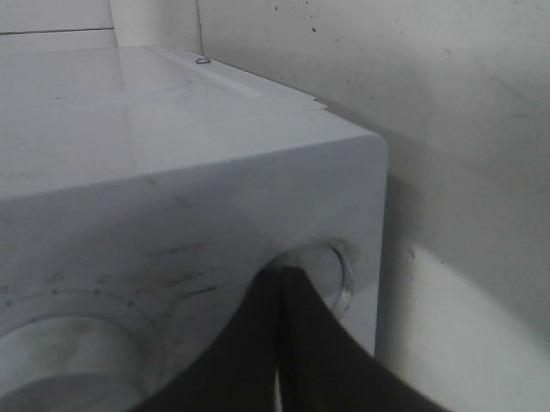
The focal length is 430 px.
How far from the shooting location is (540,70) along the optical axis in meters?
0.095

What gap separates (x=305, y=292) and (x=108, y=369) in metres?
0.045

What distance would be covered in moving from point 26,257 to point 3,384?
2.4 centimetres

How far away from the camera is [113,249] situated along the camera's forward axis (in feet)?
0.314

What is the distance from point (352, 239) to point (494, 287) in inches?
1.55

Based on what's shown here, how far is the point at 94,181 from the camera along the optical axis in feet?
0.296

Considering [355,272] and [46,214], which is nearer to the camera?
[46,214]

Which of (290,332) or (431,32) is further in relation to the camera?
(431,32)

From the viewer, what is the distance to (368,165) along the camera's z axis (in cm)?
11.9

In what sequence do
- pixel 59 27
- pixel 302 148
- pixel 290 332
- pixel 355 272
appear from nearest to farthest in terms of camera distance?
pixel 290 332
pixel 302 148
pixel 355 272
pixel 59 27

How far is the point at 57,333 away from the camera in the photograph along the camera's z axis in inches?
3.55

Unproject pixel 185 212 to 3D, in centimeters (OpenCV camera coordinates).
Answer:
(-2.1, 0.5, 10.0)

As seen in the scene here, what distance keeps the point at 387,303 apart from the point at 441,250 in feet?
0.135

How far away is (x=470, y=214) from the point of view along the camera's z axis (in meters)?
0.120

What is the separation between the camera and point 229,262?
109 millimetres

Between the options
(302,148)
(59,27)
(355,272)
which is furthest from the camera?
(59,27)

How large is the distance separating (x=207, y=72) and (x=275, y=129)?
111 millimetres

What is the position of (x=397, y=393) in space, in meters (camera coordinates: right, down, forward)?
(0.018, 0.030, 0.064)

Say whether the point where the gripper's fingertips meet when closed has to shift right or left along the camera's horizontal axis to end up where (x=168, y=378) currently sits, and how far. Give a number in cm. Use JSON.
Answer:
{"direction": "left", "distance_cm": 2.8}

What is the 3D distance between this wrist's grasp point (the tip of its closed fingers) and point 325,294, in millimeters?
16

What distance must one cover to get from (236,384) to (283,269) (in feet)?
0.167

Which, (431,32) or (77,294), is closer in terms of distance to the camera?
(77,294)

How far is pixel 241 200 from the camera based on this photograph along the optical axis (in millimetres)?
105

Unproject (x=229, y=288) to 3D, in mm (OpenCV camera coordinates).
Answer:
(-12, 26, 112)

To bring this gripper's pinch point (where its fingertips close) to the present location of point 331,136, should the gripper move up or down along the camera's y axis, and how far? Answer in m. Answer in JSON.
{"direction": "up", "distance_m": 0.045}

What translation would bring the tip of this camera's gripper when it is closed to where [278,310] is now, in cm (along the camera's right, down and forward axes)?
(0.0, -0.4, -2.3)

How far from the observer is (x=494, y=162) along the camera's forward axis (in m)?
0.110
